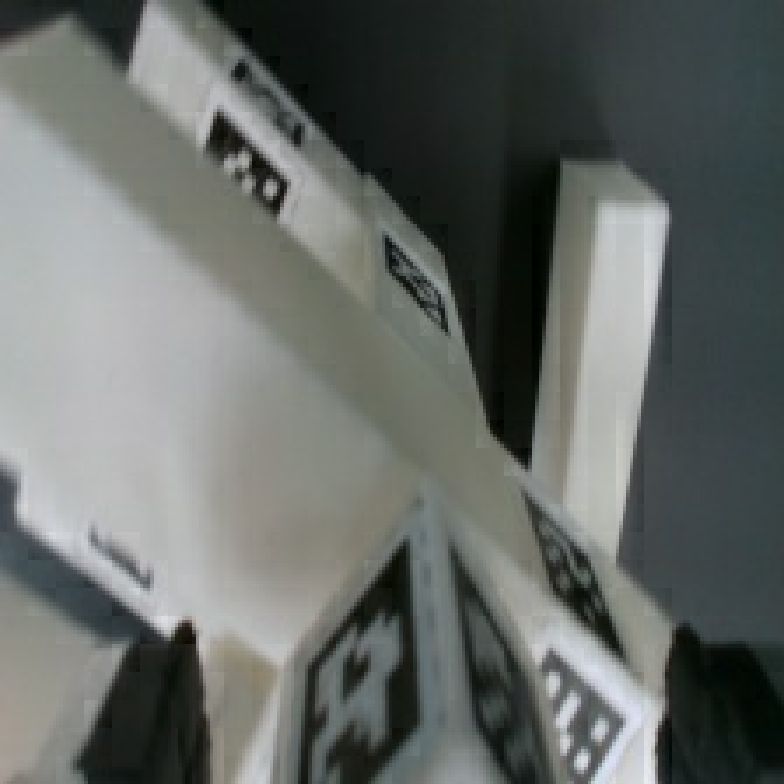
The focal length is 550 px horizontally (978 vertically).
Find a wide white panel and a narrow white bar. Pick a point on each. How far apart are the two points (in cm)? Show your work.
Wide white panel: pixel (211, 386), depth ≈ 8.0 cm
Narrow white bar: pixel (603, 334), depth ≈ 16.1 cm
Gap in the image plane ≈ 8.7 cm
Depth gap = 16.1 − 8.0 = 8.1 cm
Total distance = √(gap in the image plane² + depth gap²) = √(8.7² + 8.1²) = 11.9 cm
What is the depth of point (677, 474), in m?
0.213
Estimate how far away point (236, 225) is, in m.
0.090
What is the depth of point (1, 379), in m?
0.077
